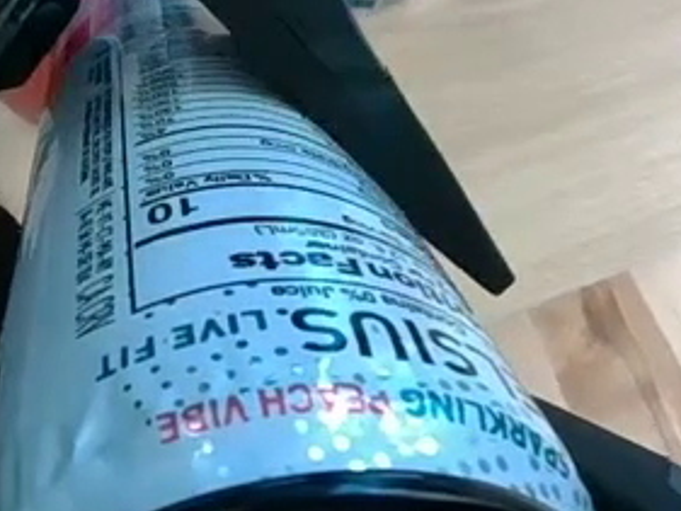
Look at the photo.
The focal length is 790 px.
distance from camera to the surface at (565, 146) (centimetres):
30.8
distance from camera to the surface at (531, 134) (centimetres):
30.9
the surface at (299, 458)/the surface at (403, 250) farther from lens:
surface at (403, 250)
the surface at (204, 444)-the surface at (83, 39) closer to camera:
surface at (204, 444)
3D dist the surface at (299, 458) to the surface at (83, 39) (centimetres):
10.1
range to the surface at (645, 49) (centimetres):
31.3
